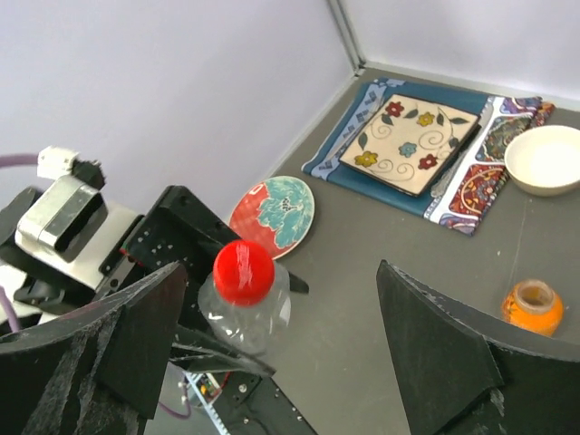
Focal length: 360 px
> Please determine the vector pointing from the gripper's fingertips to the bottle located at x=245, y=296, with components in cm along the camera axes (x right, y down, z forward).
(-1.8, 1.7, 2.3)
